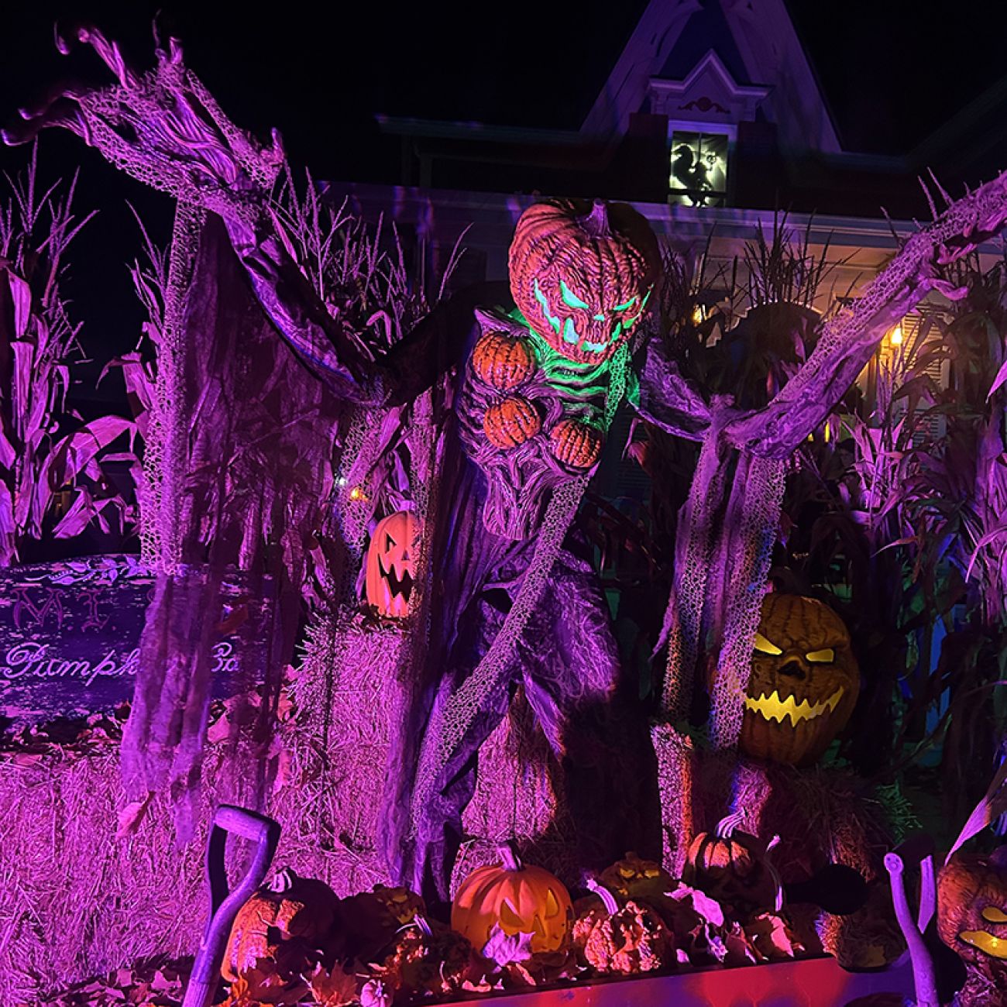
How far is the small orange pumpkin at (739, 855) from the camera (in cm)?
198.7
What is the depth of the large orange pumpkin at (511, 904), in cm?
190.0
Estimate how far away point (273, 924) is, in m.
1.710
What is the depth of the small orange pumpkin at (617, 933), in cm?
179.3
